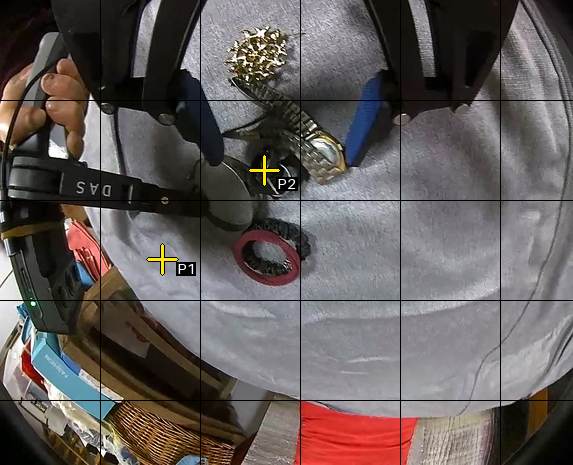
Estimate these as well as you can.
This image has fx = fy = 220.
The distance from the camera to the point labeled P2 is 130 millimeters.
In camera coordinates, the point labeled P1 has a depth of 259 millimeters.
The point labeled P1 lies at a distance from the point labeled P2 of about 217 millimeters.
